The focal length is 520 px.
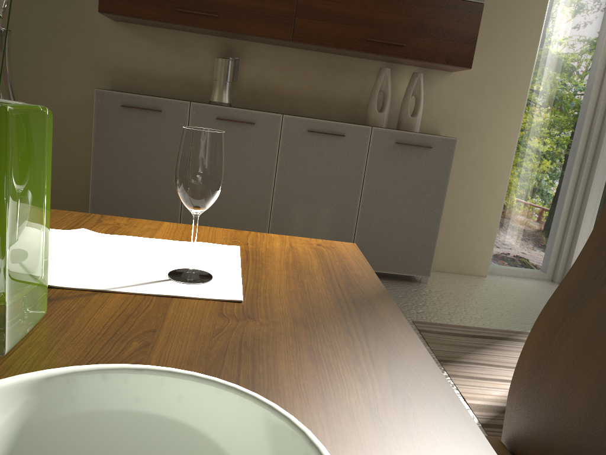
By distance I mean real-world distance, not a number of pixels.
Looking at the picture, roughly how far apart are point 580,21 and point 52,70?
12.1ft

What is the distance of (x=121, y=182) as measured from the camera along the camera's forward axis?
3.34 m

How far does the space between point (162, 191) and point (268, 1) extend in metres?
1.34

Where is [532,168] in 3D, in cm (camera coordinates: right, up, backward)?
(175, 45, -401)

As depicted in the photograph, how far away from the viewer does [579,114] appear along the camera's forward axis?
12.9 ft

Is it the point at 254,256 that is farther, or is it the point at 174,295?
the point at 254,256

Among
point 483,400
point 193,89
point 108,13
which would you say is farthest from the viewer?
point 193,89

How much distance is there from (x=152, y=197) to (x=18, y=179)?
295 centimetres

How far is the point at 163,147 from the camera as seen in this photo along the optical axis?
331 centimetres

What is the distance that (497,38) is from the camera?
12.0ft

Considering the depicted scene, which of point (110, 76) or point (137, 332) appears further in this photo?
point (110, 76)

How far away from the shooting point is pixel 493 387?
2301mm

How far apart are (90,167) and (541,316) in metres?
3.30

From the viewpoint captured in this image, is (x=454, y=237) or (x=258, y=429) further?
(x=454, y=237)

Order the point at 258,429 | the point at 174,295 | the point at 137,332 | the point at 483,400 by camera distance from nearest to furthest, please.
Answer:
the point at 258,429 → the point at 137,332 → the point at 174,295 → the point at 483,400

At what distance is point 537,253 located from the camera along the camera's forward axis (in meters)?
4.18

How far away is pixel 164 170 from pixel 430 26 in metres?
1.89

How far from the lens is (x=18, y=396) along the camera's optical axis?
30cm

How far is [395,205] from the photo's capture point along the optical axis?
3.52 metres

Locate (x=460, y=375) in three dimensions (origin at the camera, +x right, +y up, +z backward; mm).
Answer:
(712, -669, -2368)

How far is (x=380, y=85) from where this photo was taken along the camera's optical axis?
3.46 metres

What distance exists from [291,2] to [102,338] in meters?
2.97

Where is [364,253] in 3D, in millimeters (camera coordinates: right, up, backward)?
(422, -180, -3578)
